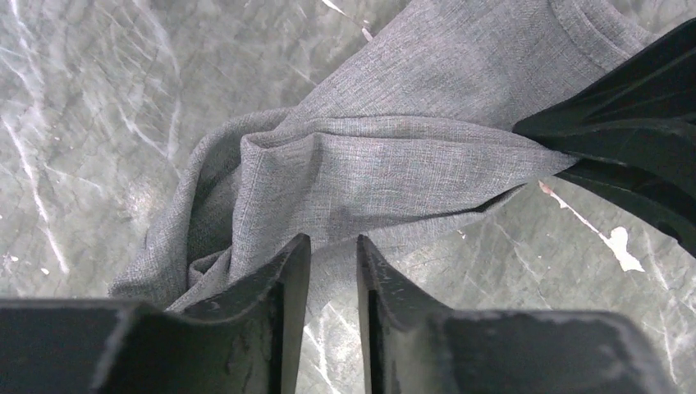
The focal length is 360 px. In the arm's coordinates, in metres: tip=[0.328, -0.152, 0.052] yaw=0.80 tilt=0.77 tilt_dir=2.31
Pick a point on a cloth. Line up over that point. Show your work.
Cloth: pixel (392, 159)
Going straight down, the gripper lands at: (331, 228)
Gap right in the image: about 0.027 m
Gap up in the image: about 0.034 m
Image right, in the arm's axes = (cos(yaw), sin(yaw)) = (cos(0.80), sin(0.80)) = (0.697, 0.717)
Image up, in the arm's axes = (-sin(yaw), cos(yaw)) = (-0.717, 0.697)
Move = gap right * image right + gap up * image up = 0.027 * (0.697, 0.717) + 0.034 * (-0.717, 0.697) = (-0.006, 0.043) m
Target = tip + move = (0.328, -0.152) + (-0.006, 0.043) = (0.322, -0.109) m
Length of the move = sqrt((-0.006)^2 + 0.043^2) = 0.043 m
Lined up already (within 0.02 m)? 0.043 >= 0.02, so no
